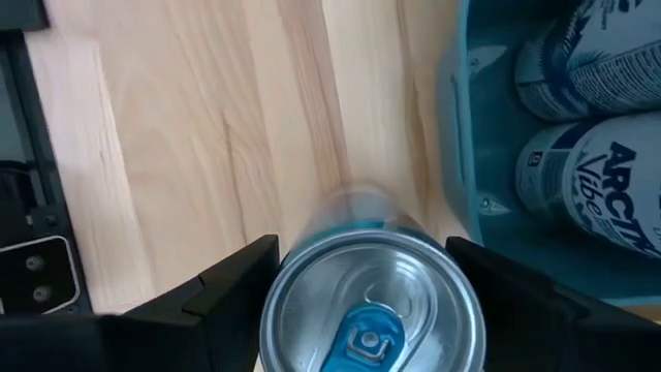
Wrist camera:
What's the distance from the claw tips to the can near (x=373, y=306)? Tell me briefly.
The distance from the fingertips to the can near (x=373, y=306) is 34 mm.
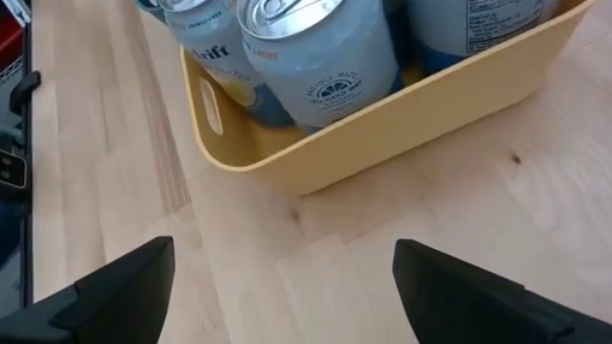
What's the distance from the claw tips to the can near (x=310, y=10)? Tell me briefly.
The distance from the fingertips to the can near (x=310, y=10) is 101 mm.
